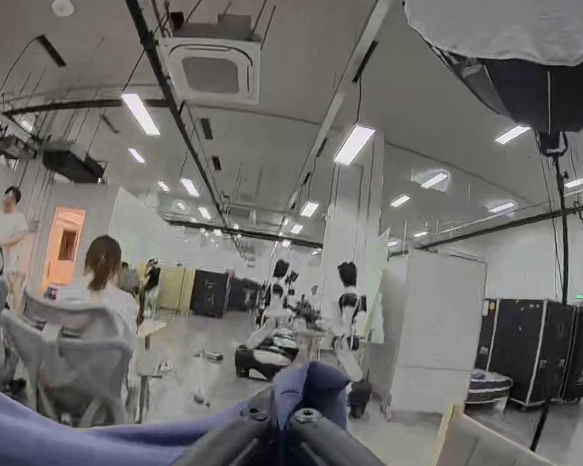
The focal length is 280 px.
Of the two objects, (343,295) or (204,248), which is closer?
(343,295)

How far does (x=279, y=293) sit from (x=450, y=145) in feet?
18.26

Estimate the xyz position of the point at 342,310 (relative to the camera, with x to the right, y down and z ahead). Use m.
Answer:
(0.488, 0.737, 2.599)

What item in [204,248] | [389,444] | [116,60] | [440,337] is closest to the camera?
[389,444]

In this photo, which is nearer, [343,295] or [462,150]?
[343,295]

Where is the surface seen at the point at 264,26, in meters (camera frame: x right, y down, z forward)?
(-0.415, -3.376, 3.829)

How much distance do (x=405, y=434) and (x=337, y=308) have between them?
4.611 feet

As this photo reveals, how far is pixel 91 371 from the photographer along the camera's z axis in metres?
0.70

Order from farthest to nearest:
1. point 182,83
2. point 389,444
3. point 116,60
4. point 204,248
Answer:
point 204,248 > point 116,60 > point 182,83 > point 389,444

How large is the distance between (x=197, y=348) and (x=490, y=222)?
7982mm

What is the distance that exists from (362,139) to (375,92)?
6.306 ft

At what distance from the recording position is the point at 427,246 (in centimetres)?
818.0

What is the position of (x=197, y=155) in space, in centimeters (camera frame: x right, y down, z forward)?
(-201.4, -172.3, 583.6)

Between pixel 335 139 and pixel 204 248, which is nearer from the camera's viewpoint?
pixel 335 139

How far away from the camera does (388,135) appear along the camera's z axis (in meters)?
6.33

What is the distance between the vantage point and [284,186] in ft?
28.93

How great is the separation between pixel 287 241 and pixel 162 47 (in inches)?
242.82

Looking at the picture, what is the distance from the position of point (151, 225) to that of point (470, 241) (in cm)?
946.5

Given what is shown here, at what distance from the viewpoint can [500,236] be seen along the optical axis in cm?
628.0

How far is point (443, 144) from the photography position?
603.9 cm

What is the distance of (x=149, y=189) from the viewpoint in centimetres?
748.9

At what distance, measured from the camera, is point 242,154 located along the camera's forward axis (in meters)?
7.94

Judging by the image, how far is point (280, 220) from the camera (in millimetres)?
8709
